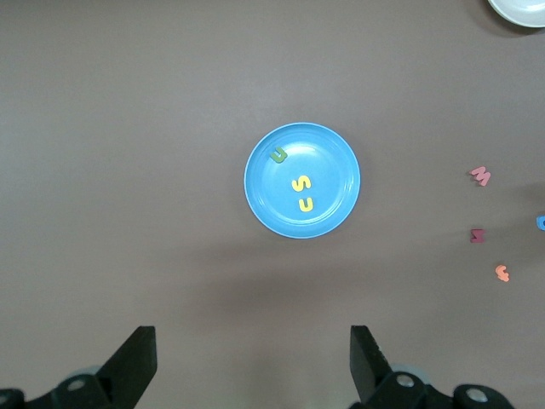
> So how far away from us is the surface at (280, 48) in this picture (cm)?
Around 55.3 cm.
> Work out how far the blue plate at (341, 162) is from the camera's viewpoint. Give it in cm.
Around 57.0 cm.
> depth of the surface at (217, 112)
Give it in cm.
Around 56.8 cm.
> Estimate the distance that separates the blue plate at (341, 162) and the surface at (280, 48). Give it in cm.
Around 21.8 cm.
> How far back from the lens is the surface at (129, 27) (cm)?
Around 54.8 cm.
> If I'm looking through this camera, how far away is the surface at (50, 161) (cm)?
Around 57.9 cm.
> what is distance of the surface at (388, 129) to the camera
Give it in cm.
Around 57.3 cm.
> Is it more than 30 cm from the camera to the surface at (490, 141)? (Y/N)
Y.
